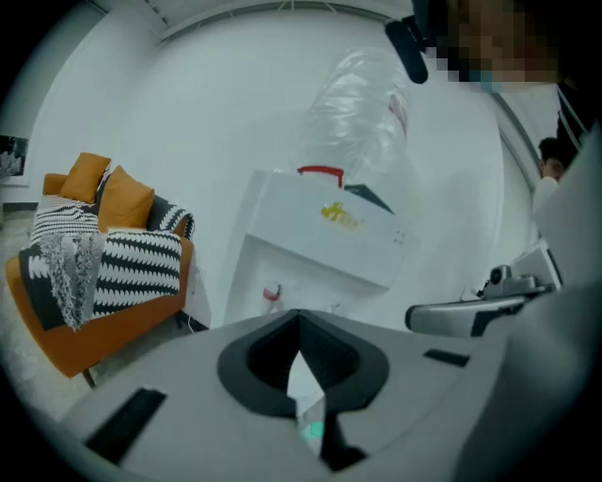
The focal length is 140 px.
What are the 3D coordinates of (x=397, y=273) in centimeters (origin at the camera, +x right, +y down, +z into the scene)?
(15.8, 5.4, 20.5)

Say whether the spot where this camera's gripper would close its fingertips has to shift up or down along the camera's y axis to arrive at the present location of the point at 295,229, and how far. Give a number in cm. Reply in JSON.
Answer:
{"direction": "up", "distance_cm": 7.0}

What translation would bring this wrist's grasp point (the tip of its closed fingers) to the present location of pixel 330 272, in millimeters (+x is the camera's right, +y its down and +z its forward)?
(43, 2, 131)

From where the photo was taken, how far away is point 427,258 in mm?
469

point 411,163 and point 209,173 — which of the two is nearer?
point 411,163

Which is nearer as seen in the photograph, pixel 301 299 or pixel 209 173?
pixel 301 299

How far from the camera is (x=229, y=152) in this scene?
1.694 feet

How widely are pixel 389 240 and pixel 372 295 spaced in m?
0.107

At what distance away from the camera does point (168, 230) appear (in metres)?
0.482

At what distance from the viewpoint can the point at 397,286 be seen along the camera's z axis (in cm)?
21.6

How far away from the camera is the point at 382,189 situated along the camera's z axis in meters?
0.480

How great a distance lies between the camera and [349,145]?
0.221m

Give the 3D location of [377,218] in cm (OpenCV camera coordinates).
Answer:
(11.2, -3.2, 19.2)

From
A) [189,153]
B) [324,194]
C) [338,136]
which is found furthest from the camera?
[189,153]

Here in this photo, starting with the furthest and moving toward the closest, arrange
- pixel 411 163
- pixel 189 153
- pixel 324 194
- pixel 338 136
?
pixel 189 153, pixel 411 163, pixel 338 136, pixel 324 194

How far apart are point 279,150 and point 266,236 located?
0.464 metres

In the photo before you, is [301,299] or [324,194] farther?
[301,299]

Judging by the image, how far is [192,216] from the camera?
548mm

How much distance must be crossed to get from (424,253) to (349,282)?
1.576ft

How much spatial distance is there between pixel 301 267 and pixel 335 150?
221mm

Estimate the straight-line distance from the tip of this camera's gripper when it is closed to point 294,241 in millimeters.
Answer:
106

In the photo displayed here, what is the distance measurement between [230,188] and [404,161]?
28.58 inches

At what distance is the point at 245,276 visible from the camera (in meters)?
0.232

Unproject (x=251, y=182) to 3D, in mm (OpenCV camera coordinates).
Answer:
(-75, -89, 199)

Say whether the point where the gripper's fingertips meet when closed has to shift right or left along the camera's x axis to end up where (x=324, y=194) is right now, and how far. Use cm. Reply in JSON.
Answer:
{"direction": "right", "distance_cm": 2.5}

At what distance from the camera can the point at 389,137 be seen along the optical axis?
0.726 ft

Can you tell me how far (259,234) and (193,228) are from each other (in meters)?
0.561
